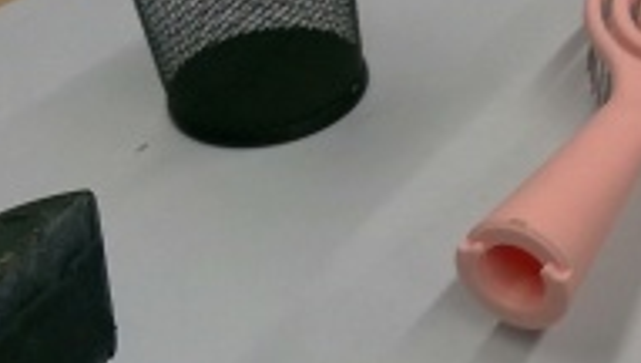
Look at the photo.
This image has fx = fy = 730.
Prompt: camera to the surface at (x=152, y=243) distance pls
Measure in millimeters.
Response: It's roughly 241 mm from the lens.

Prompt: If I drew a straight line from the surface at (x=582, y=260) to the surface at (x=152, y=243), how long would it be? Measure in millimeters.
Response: That's roughly 138 mm.

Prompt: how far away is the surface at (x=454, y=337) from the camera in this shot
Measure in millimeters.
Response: About 190 mm.

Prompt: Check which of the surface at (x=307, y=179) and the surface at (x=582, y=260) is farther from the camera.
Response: That's the surface at (x=307, y=179).

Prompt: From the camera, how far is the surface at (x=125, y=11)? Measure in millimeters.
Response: Roughly 389 mm from the viewpoint.

